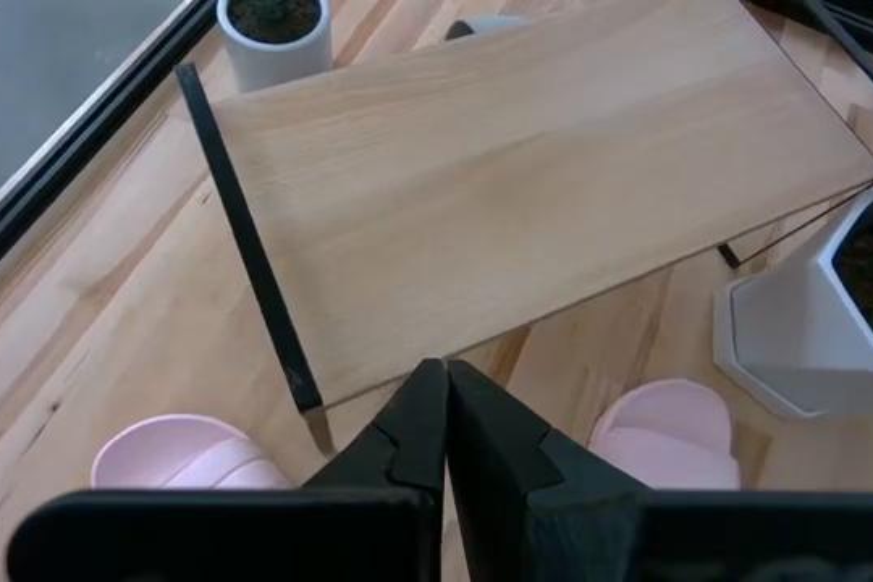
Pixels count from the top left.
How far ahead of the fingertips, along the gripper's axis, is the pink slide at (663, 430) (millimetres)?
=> 239 millimetres
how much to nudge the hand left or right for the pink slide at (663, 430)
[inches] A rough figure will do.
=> Right 7 inches
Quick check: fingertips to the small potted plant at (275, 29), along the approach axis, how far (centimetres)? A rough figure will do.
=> 39 centimetres
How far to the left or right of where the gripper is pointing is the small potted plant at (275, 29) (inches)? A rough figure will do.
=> Left 5 inches
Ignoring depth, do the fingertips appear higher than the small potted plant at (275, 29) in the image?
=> No
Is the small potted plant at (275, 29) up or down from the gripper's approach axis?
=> Up
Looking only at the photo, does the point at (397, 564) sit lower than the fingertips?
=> Yes
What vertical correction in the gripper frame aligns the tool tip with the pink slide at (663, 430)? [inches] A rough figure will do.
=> Down 7 inches
